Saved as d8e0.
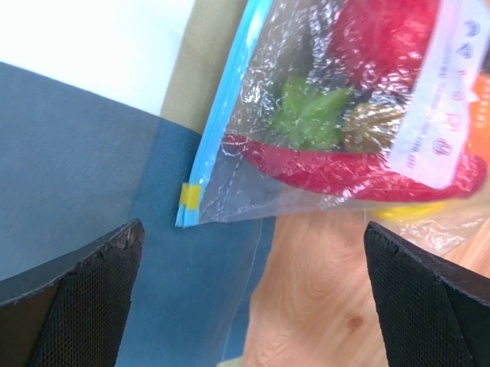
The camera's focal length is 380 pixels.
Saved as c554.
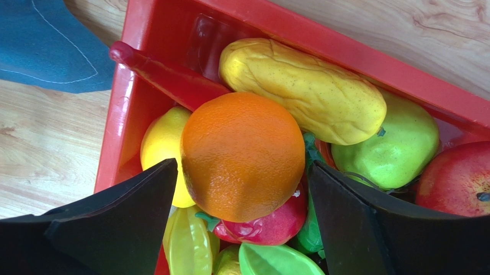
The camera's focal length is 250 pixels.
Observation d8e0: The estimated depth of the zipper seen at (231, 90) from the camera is 212 millimeters.
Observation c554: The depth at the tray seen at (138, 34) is 131 millimeters.
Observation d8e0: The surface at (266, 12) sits 211 millimeters from the camera.
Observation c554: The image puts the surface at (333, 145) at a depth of 189 millimeters.
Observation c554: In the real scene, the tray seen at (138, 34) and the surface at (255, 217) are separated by 116 millimeters, point to point.
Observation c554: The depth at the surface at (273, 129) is 125 millimeters.
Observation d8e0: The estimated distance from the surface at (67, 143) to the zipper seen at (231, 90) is 93 millimeters.
